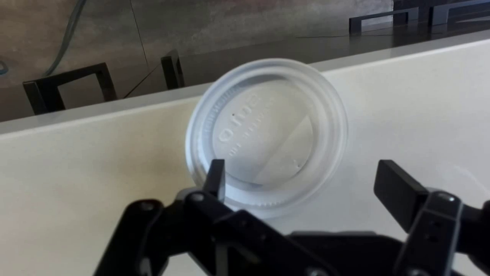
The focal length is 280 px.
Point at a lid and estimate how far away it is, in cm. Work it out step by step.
Position in the image: (268, 124)
Opposite edges: (205, 93), (331, 177)
Size in pixels = sqrt((331 - 205)**2 + (177 - 93)**2) = 151 px
Actual size ~ 8.8 cm
Depth = focal length * actual size / size in pixels = 280 * 8.8 / 151 = 16.3 cm
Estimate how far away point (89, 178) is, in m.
0.15
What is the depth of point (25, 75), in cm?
89.1
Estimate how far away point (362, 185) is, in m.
0.20
